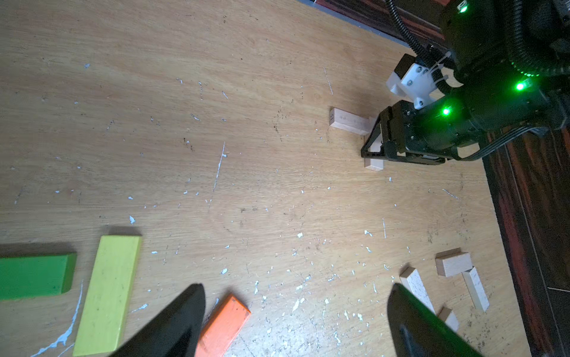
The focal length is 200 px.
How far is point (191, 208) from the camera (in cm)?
22.8
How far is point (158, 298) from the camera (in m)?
0.200
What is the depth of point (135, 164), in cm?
21.4
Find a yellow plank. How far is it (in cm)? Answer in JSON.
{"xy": [101, 325], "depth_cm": 17.0}
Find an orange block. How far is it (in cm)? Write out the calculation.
Location: (226, 322)
Edge pixels: (208, 321), (233, 339)
Span in the image = sqrt((233 - 208)^2 + (339 - 321)^2) = 31 px
True span: about 3.1 cm
Depth = focal length * true span / span in the image = 200 * 3.1 / 31 = 20.0 cm
